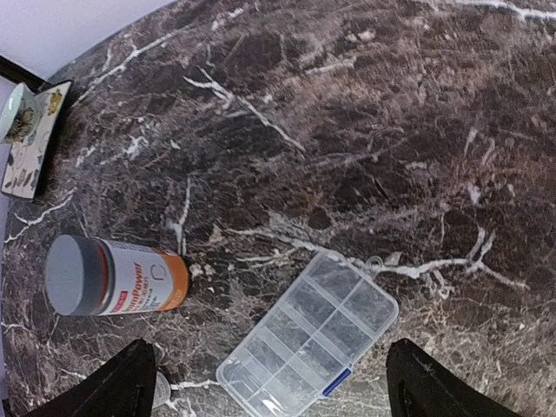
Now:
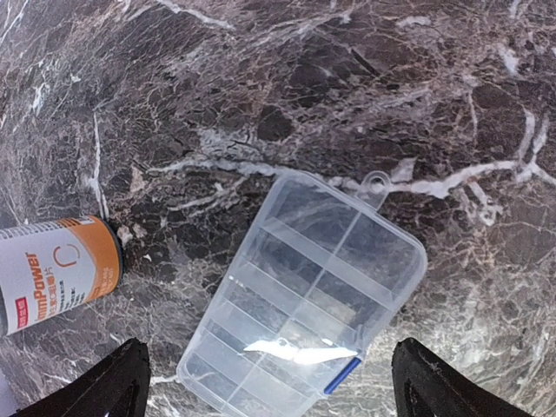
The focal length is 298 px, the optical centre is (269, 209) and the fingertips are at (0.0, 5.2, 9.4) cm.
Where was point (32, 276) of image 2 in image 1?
[135, 279]
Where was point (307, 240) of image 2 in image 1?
[327, 294]
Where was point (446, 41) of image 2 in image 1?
[433, 179]
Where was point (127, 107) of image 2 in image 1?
[217, 181]
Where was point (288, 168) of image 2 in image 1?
[324, 247]
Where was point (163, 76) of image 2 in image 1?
[249, 168]
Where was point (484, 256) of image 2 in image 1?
[439, 318]
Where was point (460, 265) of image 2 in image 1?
[422, 322]
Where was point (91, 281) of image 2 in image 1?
[168, 295]
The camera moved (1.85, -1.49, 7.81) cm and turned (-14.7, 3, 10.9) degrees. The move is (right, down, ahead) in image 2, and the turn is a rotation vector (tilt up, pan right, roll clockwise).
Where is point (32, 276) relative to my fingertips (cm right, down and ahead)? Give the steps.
Same point in image 1: (135, 279)
Lens distortion: too large to triangulate
Depth by eye ≈ 10.6 cm
Right of the camera ≈ -11.1 cm
Down from the camera ≈ 3.2 cm
Offset = (right, down, depth) - fingertips = (-11.1, 3.2, 10.6) - (0.0, 5.2, 9.4) = (-11.1, -2.0, 1.2) cm
Between the fingers? no
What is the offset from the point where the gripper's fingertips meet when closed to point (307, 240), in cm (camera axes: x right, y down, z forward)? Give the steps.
Same point in image 1: (327, 294)
Lens distortion: too large to triangulate
Depth by eye ≈ 12.9 cm
Right of the camera = (x - centre x) × depth / focal length = (307 - 269) × 12.9 / 298 = 1.6 cm
Down from the camera = (y - centre y) × depth / focal length = (240 - 209) × 12.9 / 298 = 1.3 cm
Offset = (right, down, depth) - fingertips = (1.6, 1.3, 12.9) - (0.0, 5.2, 9.4) = (1.6, -3.9, 3.5) cm
Between the fingers? no
